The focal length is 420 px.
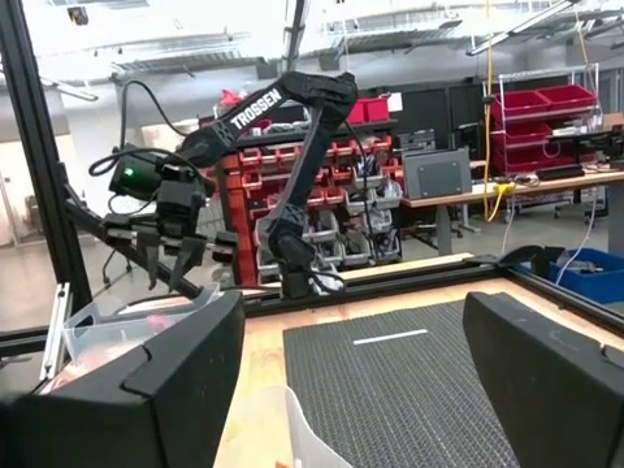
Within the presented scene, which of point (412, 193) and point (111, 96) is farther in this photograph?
point (111, 96)

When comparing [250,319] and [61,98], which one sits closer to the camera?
[250,319]

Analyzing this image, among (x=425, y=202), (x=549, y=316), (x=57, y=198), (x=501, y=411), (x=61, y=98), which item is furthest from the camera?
(x=61, y=98)

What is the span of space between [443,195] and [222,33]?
127.82 inches

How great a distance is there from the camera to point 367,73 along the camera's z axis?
15.794 ft

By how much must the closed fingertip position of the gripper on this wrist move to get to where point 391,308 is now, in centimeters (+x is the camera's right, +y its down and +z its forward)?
(11.7, 10.1, 56.2)

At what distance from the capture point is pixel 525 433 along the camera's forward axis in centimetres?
8.0

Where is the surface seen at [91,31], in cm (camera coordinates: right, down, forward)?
(-214.5, -196.8, 406.2)

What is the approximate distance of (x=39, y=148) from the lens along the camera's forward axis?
633 millimetres

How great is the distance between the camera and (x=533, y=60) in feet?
15.772

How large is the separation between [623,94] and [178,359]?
19.427 feet

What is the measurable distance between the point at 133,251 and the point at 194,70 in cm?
452.2

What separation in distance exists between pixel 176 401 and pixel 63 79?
5.241m

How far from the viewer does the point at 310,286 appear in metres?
0.727

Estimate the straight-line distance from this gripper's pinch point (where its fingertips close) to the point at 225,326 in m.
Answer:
0.037

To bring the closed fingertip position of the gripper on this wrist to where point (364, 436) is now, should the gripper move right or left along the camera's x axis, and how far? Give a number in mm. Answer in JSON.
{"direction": "right", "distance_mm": 37}

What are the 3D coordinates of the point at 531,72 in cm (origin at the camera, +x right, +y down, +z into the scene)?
(253.0, -186.9, 478.1)

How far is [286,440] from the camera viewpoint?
391 mm

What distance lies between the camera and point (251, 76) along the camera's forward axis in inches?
186.17

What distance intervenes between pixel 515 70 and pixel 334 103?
5064mm

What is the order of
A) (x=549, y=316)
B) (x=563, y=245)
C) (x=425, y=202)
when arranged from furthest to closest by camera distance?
(x=563, y=245), (x=425, y=202), (x=549, y=316)

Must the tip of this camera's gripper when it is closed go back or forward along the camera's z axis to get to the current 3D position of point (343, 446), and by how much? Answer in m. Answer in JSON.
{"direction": "forward", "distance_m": 0.261}

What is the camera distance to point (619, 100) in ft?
15.148

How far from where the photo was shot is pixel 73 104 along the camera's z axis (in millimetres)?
4418

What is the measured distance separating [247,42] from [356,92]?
172.19 inches

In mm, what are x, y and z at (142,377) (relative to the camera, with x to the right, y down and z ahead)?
(-25, 21, 62)
